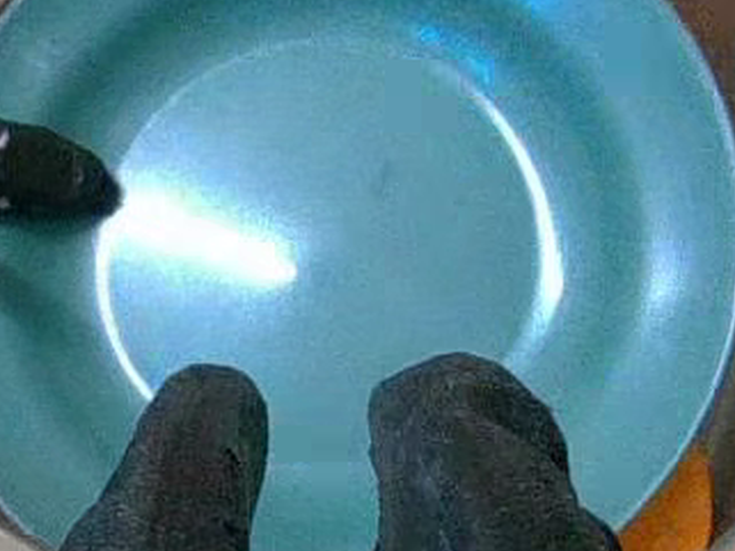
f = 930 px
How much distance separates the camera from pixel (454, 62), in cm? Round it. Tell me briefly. It's 28 cm away.
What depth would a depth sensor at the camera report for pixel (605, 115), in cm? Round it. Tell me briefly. Around 27 cm.
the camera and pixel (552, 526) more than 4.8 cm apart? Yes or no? Yes
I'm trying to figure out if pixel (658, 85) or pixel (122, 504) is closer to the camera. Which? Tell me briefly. Pixel (122, 504), it seems.
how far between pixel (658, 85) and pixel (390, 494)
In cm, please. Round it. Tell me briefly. That's roughly 20 cm.
